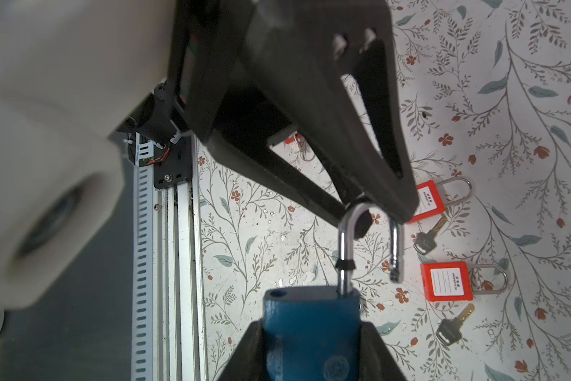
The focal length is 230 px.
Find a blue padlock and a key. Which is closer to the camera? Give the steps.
Blue padlock: pixel (311, 316), depth ~ 8.6 cm
Key: pixel (447, 333), depth ~ 26.7 cm
Depths: 8.6 < 26.7
Closer: blue padlock
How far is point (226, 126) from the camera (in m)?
0.10
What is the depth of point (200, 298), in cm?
34.7
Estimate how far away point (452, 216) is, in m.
0.29
